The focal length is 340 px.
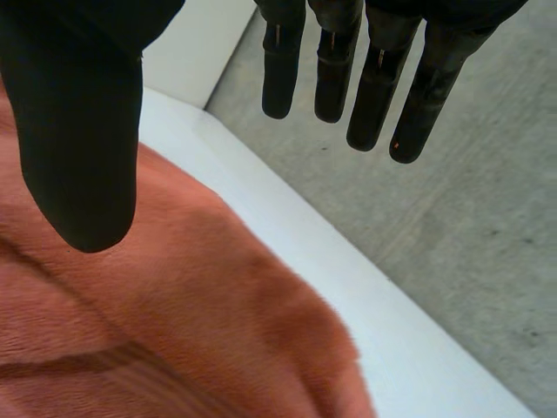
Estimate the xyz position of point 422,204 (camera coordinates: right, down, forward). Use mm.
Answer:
(228, -3, 531)

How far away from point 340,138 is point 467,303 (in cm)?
33.7

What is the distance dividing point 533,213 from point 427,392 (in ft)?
0.902

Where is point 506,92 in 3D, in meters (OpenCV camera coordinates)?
(0.322, -0.159, 0.475)

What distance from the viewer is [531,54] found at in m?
0.461

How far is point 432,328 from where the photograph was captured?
0.480m

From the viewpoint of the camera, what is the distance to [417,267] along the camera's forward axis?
52.8 cm

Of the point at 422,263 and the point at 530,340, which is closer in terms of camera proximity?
the point at 530,340

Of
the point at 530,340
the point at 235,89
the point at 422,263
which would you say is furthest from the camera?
the point at 235,89

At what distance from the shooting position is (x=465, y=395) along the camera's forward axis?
0.377m

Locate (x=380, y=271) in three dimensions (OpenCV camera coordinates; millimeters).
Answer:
(171, 106, 556)

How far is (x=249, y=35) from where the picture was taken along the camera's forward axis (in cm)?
80.0

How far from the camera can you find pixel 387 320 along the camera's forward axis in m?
0.430

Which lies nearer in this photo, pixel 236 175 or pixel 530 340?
pixel 530 340

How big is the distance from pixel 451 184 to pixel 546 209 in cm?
11.8

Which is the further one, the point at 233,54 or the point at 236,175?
the point at 233,54

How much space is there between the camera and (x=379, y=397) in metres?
0.299

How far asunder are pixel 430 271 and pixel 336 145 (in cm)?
27.0

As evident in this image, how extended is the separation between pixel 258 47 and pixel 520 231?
24.87 inches

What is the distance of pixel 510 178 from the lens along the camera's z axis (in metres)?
0.463

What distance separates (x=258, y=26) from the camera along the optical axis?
78.5cm

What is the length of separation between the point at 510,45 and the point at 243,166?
447mm

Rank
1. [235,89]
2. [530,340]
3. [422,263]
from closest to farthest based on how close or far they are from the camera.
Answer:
[530,340], [422,263], [235,89]
